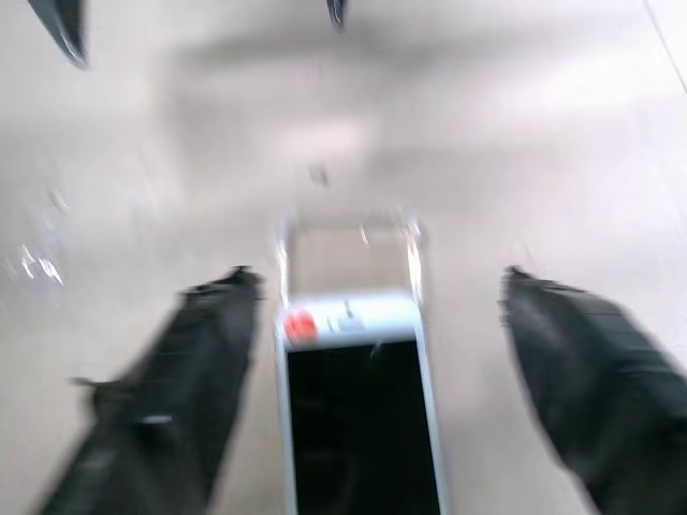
Q: Tell me how far into the scene the surface at (586, 385) sits, measured from the camera.
A: Around 6.7 centimeters
Q: Tell me how far into the scene the surface at (543, 223) sits, measured from the camera.
A: Around 18.1 centimeters
Q: Tell me how far into the scene the surface at (313, 243) sits, measured from the camera.
A: Around 17.4 centimeters
Q: Tell me how far into the scene the surface at (340, 144) sits, measured from the camera.
A: Around 18.6 centimeters
Q: Tell me how far into the scene the surface at (355, 201) sits, measured from the camera.
A: Around 18.0 centimeters
Q: Tell me how far into the scene the surface at (281, 300) sits, measured from the camera.
A: Around 16.5 centimeters
Q: From where this photo was taken, how far away is the surface at (503, 98)?
A: Around 19.6 centimeters
